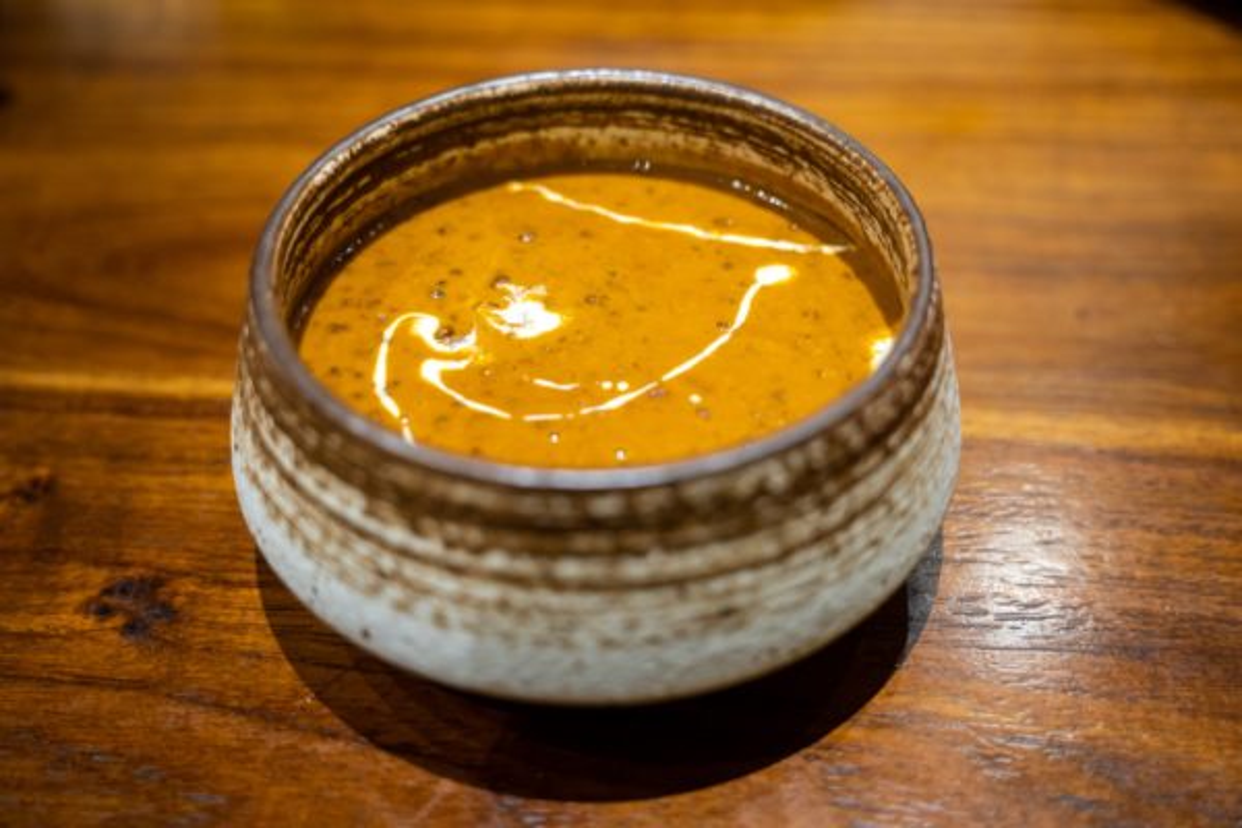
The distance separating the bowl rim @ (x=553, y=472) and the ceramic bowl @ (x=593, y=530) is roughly 1.3 cm.
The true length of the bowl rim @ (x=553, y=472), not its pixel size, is 12.8 cm.
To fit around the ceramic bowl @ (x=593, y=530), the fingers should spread 14.0 cm.
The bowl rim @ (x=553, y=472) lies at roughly 34.6 cm from the camera.
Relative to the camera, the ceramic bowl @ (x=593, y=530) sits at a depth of 34.8 cm.
